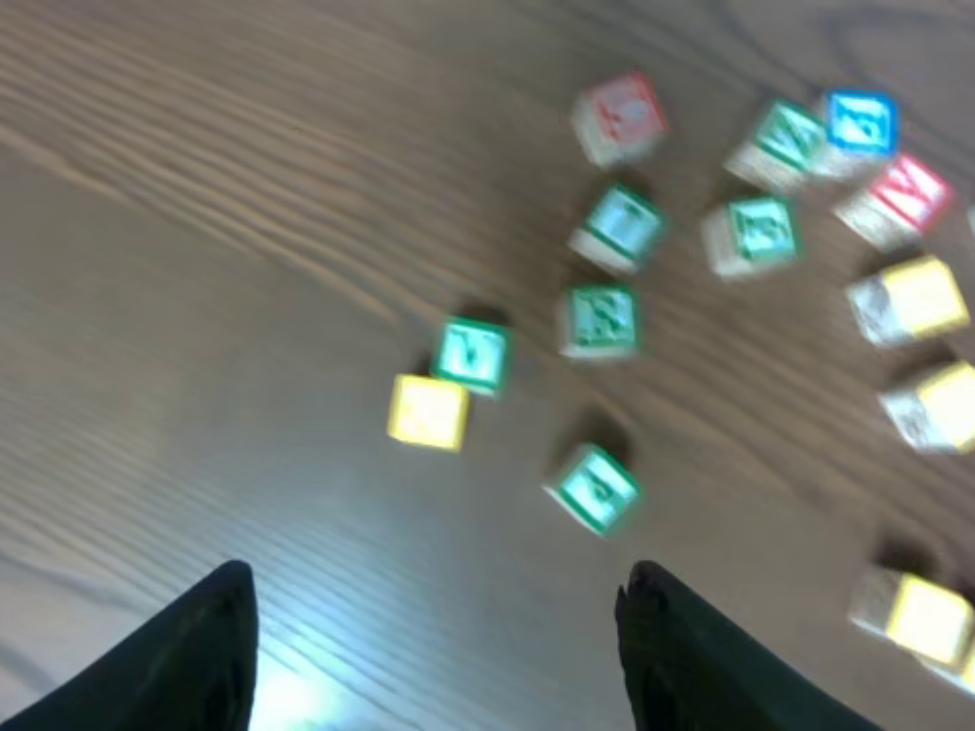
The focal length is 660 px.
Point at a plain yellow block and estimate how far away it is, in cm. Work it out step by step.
Pixel: (431, 403)
Edges: (393, 406), (463, 418)
Size in the image = sqrt((463 - 393)^2 + (418 - 406)^2) = 71 px
Physical size: about 3.3 cm
Depth = focal length * physical size / size in the image = 660 * 3.3 / 71 = 30.7 cm
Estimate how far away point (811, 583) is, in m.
0.328
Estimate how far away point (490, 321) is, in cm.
34.5
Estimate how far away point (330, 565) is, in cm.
33.0
